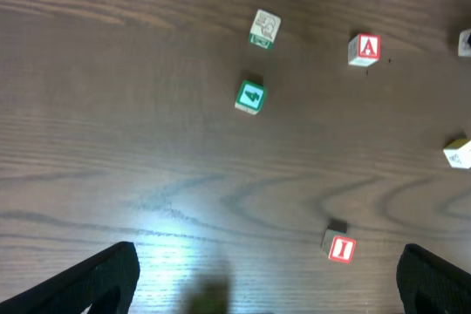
end effector to the red-bordered block at <344, 245> axial (cm) = 20
the red-bordered block at <344, 245> left-right relation to gripper = right
forward TCP travel left to the cube at <266, 24> (cm) = 30
EE vertical move in image to aim at the green block at <258, 40> = up
Tool tip up/down in camera frame to the cube at <266, 24> = up
